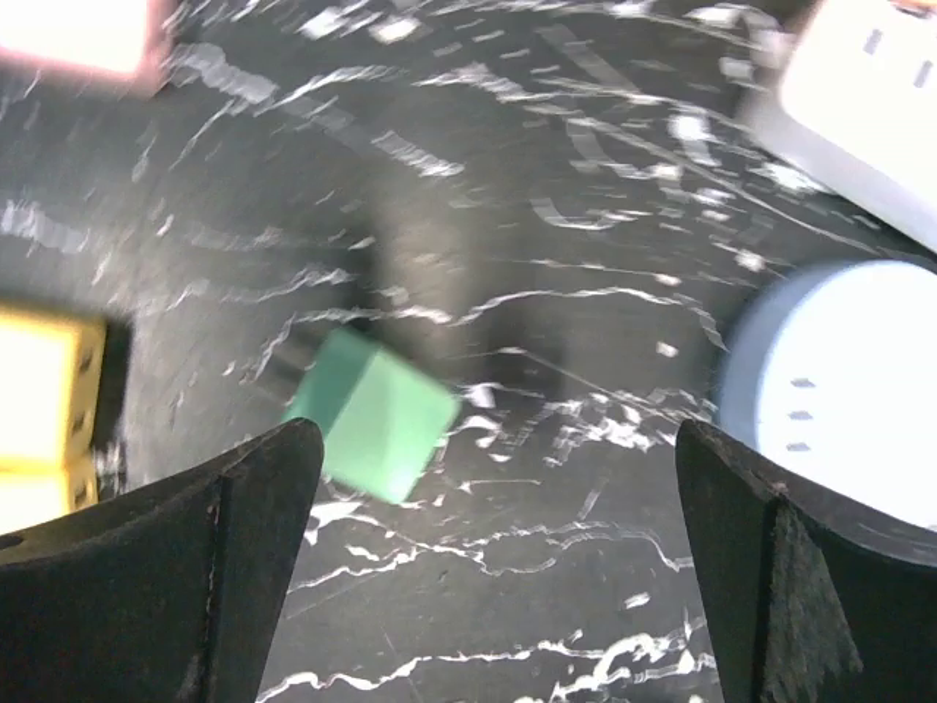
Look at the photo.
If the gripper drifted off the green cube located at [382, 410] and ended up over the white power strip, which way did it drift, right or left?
right
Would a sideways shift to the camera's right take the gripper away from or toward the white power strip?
toward
